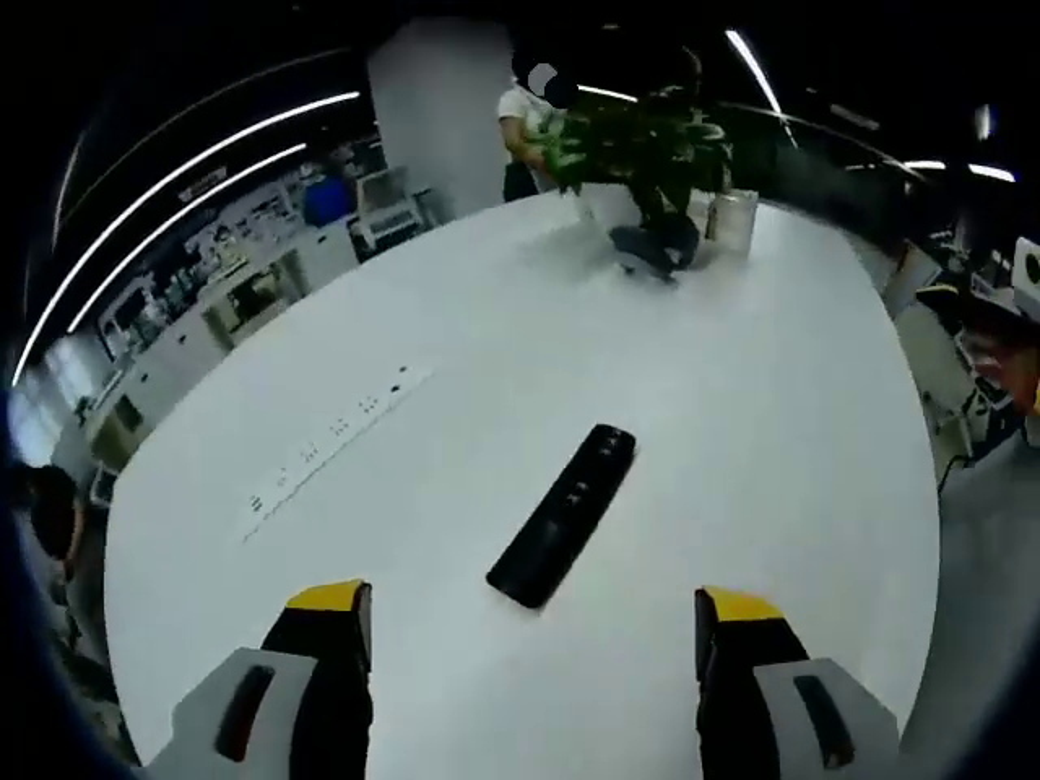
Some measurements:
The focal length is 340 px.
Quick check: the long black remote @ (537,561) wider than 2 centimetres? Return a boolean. True
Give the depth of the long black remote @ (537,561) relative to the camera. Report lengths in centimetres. Roughly 20.1 centimetres from the viewpoint.
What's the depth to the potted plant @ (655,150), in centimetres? I'd say 39.1 centimetres.
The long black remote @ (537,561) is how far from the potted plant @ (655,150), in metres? Best guess: 0.572 metres.
